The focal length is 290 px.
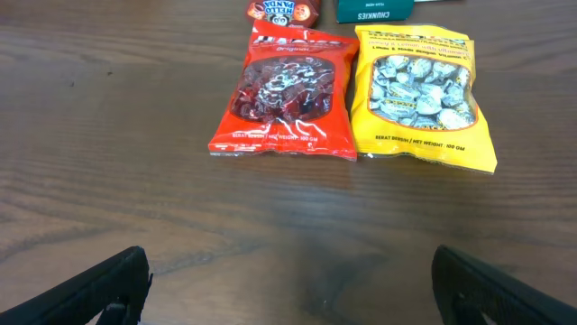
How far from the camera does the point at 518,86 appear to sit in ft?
0.865

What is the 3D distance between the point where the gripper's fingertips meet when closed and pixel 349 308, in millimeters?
104

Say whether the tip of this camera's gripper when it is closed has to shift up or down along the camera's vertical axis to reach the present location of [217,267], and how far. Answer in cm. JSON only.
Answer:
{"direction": "down", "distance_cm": 3.5}

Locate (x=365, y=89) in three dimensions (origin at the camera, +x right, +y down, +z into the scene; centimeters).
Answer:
(6.6, -5.9, 24.2)

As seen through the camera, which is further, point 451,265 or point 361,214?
point 361,214

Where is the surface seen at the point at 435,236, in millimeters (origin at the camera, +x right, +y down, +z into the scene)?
(101, 50, 196)

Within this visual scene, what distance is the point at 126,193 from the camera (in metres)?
0.226

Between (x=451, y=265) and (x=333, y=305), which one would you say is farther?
(x=333, y=305)

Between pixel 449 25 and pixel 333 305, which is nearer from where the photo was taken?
pixel 333 305

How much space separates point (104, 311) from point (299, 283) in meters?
0.123

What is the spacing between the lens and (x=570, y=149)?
22.5cm

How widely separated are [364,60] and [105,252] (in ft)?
0.838

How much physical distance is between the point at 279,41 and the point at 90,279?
26.0 centimetres

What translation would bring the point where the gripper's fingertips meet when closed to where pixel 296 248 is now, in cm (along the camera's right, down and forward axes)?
(0.7, 2.4, 10.1)

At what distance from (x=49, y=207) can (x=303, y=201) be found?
196 millimetres

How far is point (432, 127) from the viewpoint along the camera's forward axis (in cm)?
21.8

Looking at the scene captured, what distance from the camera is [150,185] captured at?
22.9 centimetres

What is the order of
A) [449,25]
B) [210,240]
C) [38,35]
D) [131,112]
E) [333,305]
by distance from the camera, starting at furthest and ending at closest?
[38,35], [449,25], [131,112], [210,240], [333,305]

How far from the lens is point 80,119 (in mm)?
271

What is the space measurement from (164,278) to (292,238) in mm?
88

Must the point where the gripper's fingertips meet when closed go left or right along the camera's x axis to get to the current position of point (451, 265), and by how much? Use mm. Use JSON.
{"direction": "right", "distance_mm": 48}

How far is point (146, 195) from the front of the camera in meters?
0.224

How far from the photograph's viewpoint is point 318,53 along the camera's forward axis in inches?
10.41

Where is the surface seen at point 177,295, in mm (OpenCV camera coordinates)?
(-69, 85, 184)

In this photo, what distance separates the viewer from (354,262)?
189 mm

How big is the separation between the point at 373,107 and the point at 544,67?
0.187 metres

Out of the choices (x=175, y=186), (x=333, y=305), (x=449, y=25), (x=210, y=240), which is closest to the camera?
(x=333, y=305)
